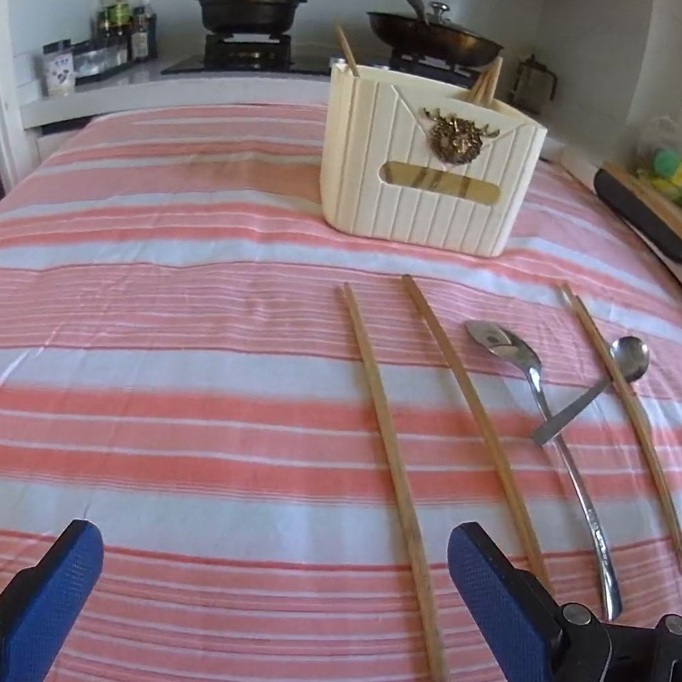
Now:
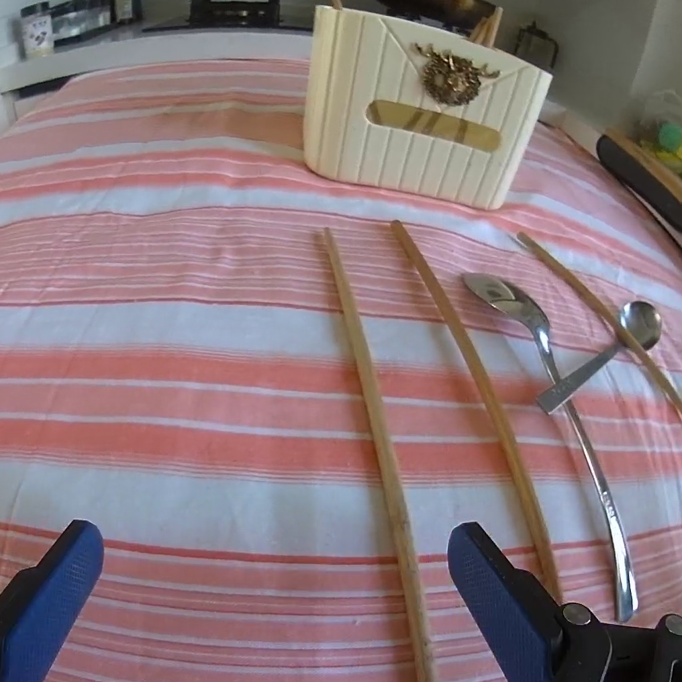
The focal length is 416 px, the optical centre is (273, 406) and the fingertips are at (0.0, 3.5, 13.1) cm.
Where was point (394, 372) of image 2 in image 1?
[406, 412]
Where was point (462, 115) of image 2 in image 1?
[465, 173]
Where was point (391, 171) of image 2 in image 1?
[402, 226]
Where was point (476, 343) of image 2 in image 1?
[477, 385]
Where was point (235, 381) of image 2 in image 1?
[274, 421]
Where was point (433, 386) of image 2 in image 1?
[440, 424]
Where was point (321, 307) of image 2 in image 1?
[343, 356]
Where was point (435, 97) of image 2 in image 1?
[441, 157]
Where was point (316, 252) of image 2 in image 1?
[338, 305]
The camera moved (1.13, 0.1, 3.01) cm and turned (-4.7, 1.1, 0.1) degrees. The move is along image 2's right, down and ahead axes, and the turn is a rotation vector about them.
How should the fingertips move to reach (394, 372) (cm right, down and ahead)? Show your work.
Match in image 1: (406, 412)
Lens distortion: small
Without the rotation = (406, 412) rotated by (4.7, -1.1, -0.1) degrees = (398, 378)
Disparity in y = 378 - 372 = 6 px, too small to triangulate
Depth by eye ~ 16.6 cm
Right of the camera ~ 5.0 cm
Down from the camera ~ -1.4 cm
Offset = (right, down, depth) - fingertips = (5.0, -1.4, 16.6) - (0.0, 3.5, 13.1) = (5.0, -4.9, 3.5) cm
Is that point where the fingertips would close? no
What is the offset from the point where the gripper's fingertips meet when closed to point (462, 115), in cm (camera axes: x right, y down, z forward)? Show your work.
Match in image 1: (465, 173)
Lens distortion: too large to triangulate
Depth by eye ~ 19.7 cm
Right of the camera ~ 12.1 cm
Down from the camera ~ -18.7 cm
Offset = (right, down, depth) - fingertips = (12.1, -18.7, 19.7) - (0.0, 3.5, 13.1) = (12.1, -22.2, 6.6) cm
Is that point where the fingertips would close? no
